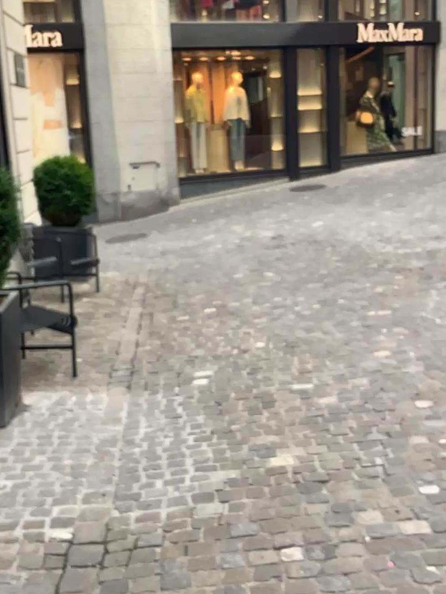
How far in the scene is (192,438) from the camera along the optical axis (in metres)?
4.09

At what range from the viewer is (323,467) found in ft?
11.7

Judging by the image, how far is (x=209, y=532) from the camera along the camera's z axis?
3087 mm

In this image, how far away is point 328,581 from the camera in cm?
267

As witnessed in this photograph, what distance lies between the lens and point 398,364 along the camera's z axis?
16.0 feet

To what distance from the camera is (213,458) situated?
12.5ft

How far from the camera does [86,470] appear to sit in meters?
3.78

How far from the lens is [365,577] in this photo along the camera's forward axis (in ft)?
8.77

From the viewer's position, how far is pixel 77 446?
409cm
